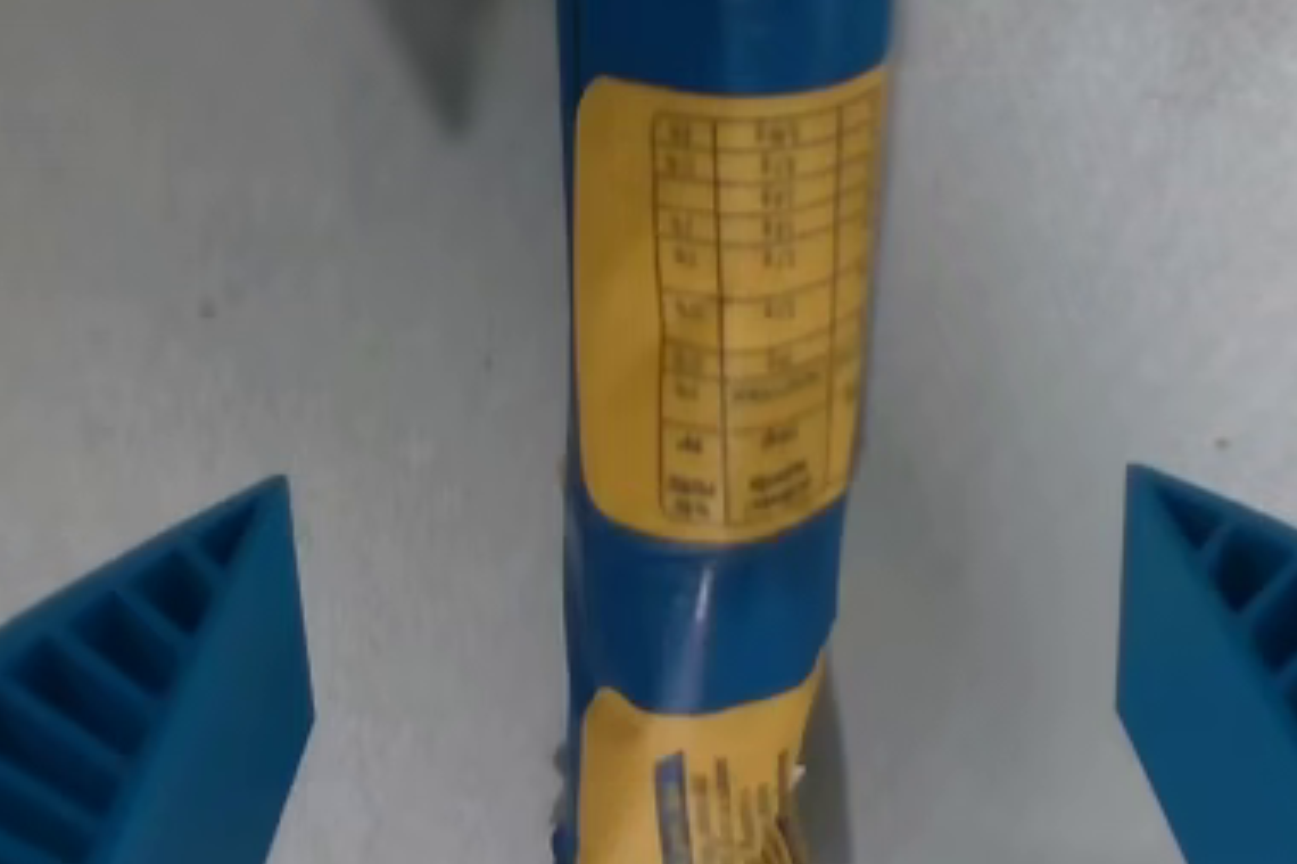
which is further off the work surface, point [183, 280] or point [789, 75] point [789, 75]
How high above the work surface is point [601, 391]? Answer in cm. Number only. 2.9
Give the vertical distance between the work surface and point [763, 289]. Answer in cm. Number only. 3.6
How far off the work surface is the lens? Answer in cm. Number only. 23.2
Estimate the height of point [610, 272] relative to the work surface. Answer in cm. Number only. 2.9
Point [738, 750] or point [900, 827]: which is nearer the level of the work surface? point [900, 827]
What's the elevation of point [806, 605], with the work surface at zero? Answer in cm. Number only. 3.0
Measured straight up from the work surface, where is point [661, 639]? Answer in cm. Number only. 3.4
